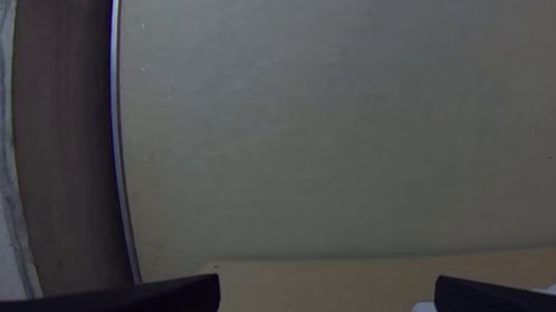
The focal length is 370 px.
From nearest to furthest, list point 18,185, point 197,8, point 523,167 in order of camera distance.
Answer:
point 18,185 → point 523,167 → point 197,8

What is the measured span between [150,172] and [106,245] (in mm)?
160

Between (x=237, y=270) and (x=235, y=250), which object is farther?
(x=235, y=250)

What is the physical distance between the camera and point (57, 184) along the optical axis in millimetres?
509

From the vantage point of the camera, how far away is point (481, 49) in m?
0.500

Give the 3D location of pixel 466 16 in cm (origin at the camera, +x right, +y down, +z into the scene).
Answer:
(28.8, -22.9, 50.1)

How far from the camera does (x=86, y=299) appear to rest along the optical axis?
0.061 m

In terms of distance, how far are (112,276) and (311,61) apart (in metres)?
0.514

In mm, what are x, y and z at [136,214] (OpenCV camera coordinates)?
(-258, 99, 628)

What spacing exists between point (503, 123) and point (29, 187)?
0.725 m

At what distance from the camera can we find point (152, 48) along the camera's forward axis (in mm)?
586

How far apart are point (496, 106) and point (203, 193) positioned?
1.617ft

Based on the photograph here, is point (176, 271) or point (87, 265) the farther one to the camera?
point (176, 271)

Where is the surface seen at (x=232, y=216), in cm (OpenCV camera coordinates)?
(-7.5, 9.8, 59.9)

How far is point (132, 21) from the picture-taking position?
587mm

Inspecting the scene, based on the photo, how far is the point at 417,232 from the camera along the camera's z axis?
0.544m

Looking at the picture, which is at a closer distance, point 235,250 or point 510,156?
point 510,156

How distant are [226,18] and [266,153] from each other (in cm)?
22.9

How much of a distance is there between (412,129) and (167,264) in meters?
0.479

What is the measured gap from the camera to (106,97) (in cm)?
61.7

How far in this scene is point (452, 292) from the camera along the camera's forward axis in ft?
0.285

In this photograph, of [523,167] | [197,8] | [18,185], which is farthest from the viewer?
[197,8]

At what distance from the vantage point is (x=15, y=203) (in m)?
0.425
